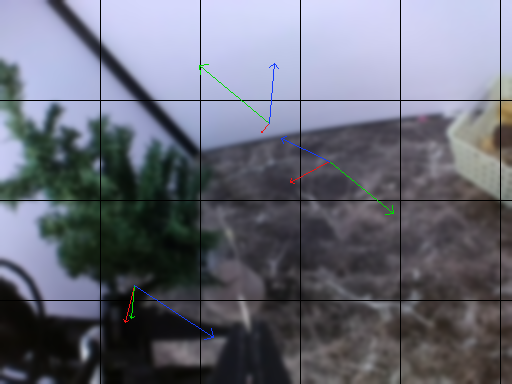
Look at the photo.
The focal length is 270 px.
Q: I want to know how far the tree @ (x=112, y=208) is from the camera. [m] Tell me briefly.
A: Roughly 0.235 metres.
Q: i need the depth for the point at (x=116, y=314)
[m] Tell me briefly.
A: 0.162 metres, roughly.
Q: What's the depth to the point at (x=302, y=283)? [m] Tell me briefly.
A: Estimated at 0.411 metres.
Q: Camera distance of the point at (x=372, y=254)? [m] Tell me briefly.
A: Around 0.370 metres.
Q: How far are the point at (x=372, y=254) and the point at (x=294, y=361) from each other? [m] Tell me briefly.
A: About 0.191 metres.
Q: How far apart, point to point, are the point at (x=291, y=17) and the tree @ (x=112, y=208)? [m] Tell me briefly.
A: Best guess: 0.466 metres.
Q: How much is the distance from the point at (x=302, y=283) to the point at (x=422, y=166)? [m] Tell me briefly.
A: Just about 0.283 metres.
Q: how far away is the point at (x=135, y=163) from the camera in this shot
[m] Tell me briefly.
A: Roughly 0.814 metres from the viewpoint.
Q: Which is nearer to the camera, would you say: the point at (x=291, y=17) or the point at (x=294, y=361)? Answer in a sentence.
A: The point at (x=294, y=361) is in front.
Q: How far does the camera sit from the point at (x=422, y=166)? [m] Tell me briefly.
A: About 0.405 metres from the camera.
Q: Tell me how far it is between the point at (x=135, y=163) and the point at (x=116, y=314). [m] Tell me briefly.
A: ~0.727 metres
